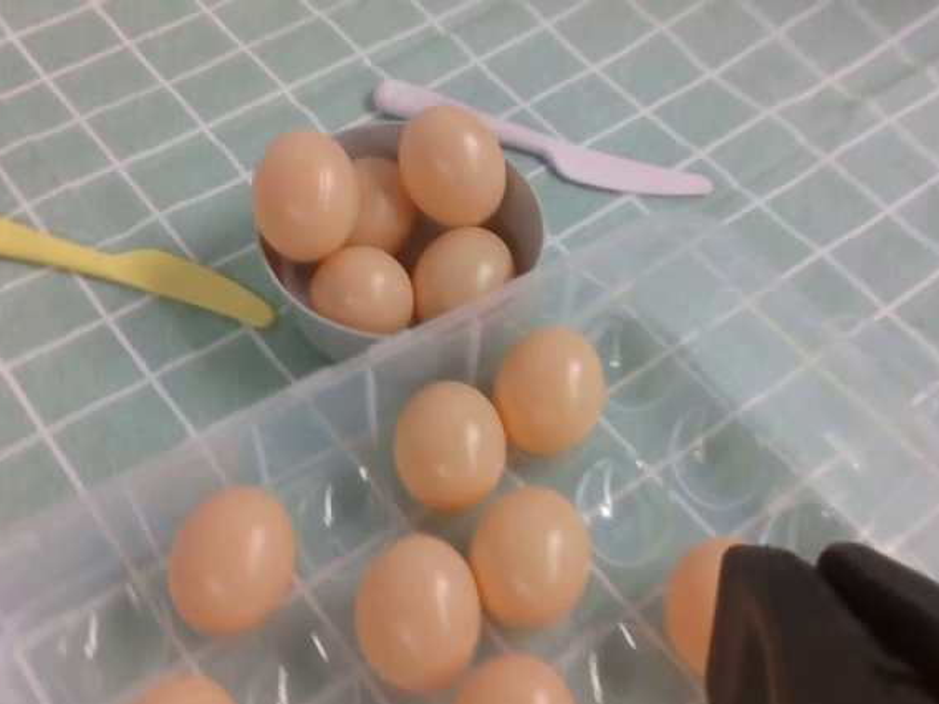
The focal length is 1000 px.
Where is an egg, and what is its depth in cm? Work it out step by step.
Pixel: (698, 605)
Edge pixels: (679, 654), (712, 538)
Size in the image = √((712 − 679)² + (654 − 538)²) = 121 px
Real size ≈ 4.2 cm
Distance from the camera = focal length × real size ÷ size in the image = 1000 × 4.2 ÷ 121 = 34.7 cm
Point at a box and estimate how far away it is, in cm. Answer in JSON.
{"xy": [45, 582], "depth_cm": 35.0}
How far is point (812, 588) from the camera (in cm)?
10.0
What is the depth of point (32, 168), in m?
0.493
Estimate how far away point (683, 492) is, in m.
0.393
